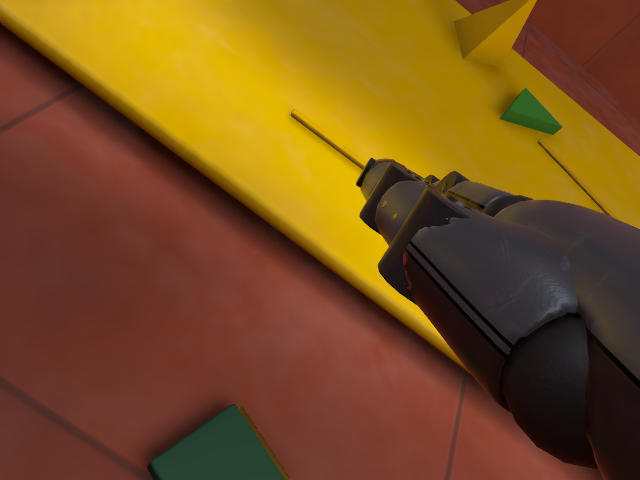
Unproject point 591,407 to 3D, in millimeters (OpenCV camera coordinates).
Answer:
(37, 23, 70)

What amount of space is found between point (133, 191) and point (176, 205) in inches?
0.95

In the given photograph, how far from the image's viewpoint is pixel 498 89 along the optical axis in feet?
1.989

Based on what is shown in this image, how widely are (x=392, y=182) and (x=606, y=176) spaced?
0.589 meters

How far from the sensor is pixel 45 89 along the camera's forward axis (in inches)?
11.51

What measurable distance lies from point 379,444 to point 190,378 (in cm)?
10.8

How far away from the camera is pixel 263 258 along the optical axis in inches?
12.04

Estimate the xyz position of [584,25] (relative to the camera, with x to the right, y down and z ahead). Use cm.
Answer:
(72.5, -58.8, 141.9)

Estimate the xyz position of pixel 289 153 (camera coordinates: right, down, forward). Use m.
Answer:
(-0.020, -0.057, 0.343)

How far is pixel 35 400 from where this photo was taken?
205 millimetres

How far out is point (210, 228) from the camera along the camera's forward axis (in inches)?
11.73

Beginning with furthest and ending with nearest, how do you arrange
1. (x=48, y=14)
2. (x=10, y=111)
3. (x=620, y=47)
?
(x=620, y=47) > (x=48, y=14) > (x=10, y=111)

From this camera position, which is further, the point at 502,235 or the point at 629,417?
the point at 502,235

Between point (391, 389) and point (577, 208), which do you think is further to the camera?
point (391, 389)

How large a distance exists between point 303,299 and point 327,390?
0.179ft

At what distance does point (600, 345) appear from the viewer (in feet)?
0.237

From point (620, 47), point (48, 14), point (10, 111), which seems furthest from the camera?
point (620, 47)

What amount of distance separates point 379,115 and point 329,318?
0.200 metres

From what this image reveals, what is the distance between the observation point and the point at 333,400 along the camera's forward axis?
0.907 feet

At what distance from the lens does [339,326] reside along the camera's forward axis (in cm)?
30.7

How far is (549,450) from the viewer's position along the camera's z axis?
3.19 inches

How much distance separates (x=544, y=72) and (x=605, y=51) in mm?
824

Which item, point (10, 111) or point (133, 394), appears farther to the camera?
point (10, 111)
